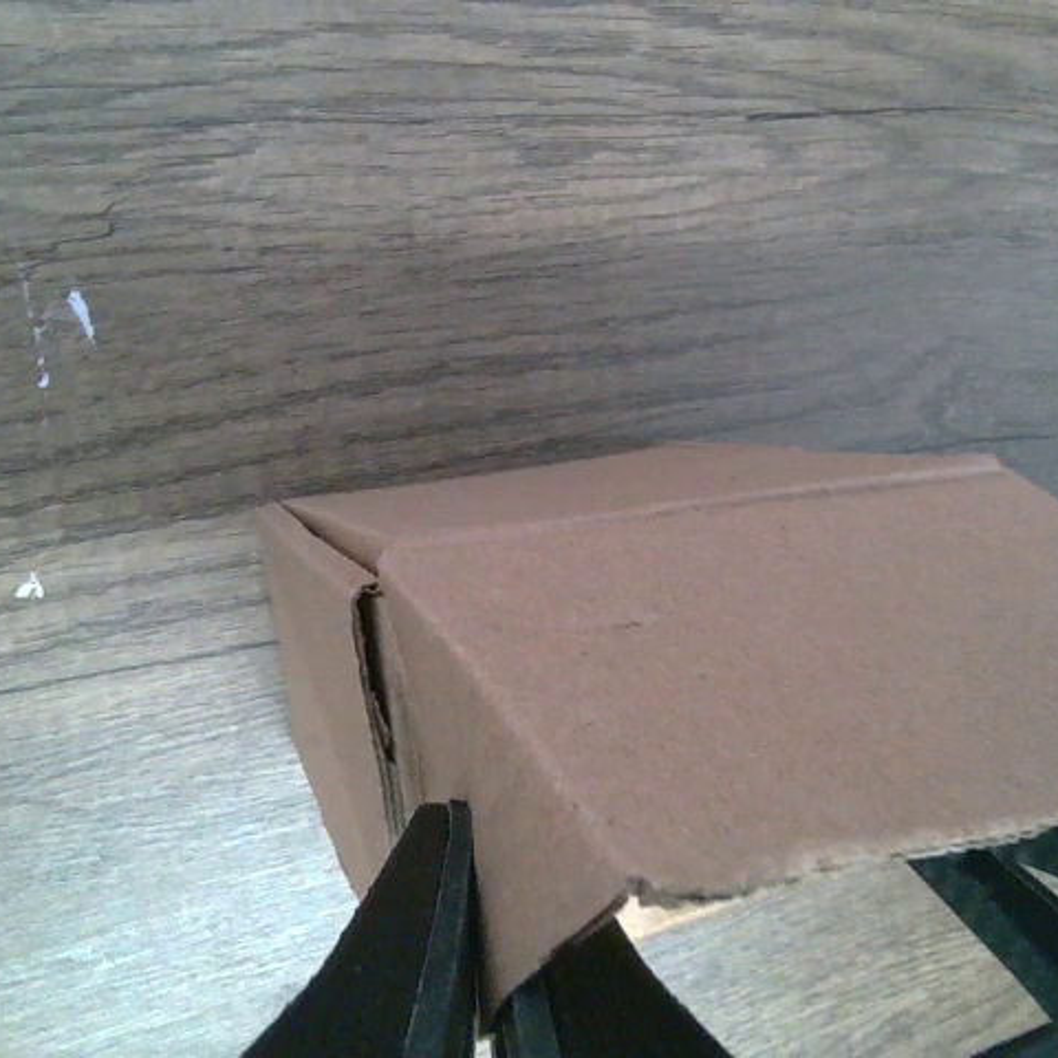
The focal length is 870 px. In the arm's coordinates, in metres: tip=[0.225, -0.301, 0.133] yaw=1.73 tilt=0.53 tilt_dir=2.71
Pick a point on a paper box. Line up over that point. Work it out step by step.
Paper box: at (695, 671)
Spot straight below the gripper: (325, 680)
Offset right in the picture ≈ 0.018 m
Offset up in the picture ≈ 0.021 m
Picture right, in the arm's axes = (cos(yaw), sin(yaw)) = (cos(1.73), sin(1.73)) = (-0.159, 0.987)
Picture up, in the arm's axes = (-sin(yaw), cos(yaw)) = (-0.987, -0.159)
Move = offset right × picture right + offset up × picture up = 0.018 × (-0.159, 0.987) + 0.021 × (-0.987, -0.159) = (-0.024, 0.014) m
Target = tip + move = (0.225, -0.301) + (-0.024, 0.014) = (0.201, -0.287) m
Distance to move = √((-0.024)² + 0.014²) = 0.028 m
Lined up already (within 0.02 m)? 0.028 ≥ 0.02, so no
